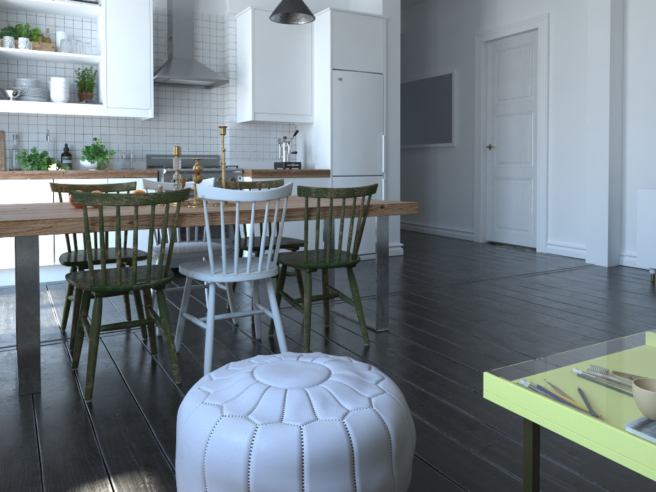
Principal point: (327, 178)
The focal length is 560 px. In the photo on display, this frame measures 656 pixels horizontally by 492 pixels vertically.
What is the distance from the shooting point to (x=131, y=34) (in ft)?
15.7

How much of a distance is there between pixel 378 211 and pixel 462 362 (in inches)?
32.7

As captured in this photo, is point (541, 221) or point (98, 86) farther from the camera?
point (541, 221)

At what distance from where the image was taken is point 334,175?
526 centimetres

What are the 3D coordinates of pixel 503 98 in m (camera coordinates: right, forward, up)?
(1.99, 6.42, 0.92)

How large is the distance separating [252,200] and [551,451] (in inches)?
56.9

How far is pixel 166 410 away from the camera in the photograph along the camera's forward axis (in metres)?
2.11

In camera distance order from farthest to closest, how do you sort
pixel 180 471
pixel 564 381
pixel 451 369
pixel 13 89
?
pixel 564 381
pixel 13 89
pixel 451 369
pixel 180 471

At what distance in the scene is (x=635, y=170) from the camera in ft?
16.5

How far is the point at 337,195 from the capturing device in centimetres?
270

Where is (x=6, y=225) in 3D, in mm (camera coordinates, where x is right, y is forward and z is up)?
(-1192, 2090, -172)

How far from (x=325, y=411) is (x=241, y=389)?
22 cm

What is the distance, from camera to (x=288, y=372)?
146cm

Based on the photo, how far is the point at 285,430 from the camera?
1227 millimetres

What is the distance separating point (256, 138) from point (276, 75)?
27.1 inches

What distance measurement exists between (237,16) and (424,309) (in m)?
3.39

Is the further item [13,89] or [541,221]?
[541,221]

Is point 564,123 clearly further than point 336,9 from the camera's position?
Yes

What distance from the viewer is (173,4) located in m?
5.13

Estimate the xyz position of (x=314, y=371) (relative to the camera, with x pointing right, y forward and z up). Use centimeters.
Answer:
(-4, 146, -50)

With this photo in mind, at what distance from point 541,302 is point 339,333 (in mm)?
1518

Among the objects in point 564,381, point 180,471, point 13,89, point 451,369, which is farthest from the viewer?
point 564,381

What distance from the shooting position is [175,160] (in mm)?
2905
